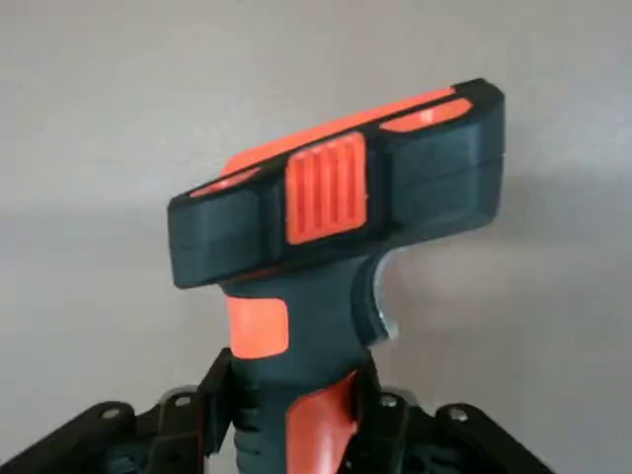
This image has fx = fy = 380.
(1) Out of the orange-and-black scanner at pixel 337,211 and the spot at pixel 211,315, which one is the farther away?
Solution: spot at pixel 211,315
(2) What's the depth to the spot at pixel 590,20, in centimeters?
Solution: 15.5
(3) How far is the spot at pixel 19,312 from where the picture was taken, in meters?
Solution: 0.200
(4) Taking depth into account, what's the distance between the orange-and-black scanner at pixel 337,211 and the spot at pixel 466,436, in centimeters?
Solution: 6.3
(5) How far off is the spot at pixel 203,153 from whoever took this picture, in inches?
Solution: 7.0
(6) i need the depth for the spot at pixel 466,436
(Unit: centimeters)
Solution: 9.2
